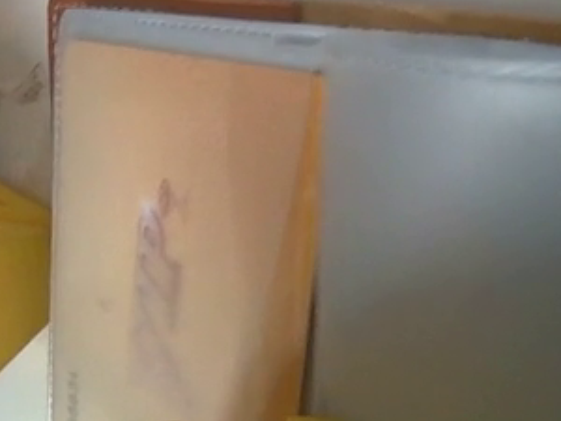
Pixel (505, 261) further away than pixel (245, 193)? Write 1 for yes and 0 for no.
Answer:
0
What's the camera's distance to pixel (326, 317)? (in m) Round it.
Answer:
0.09 meters
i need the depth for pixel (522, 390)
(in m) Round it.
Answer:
0.07 meters
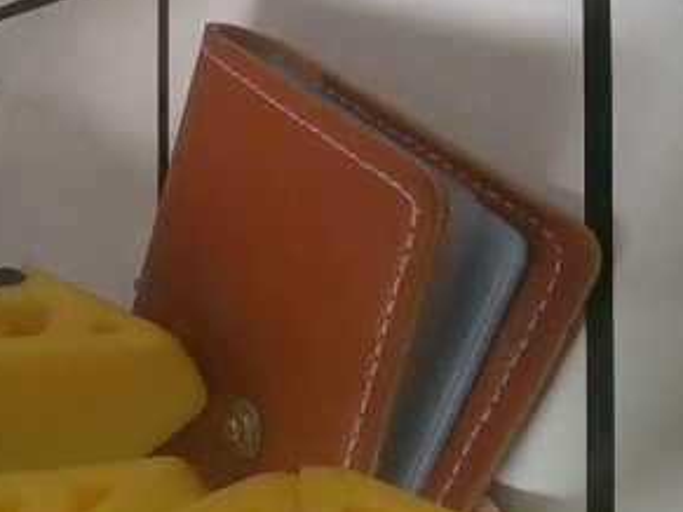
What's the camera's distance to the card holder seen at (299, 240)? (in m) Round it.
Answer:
0.13 meters
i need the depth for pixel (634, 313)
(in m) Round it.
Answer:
0.12 meters
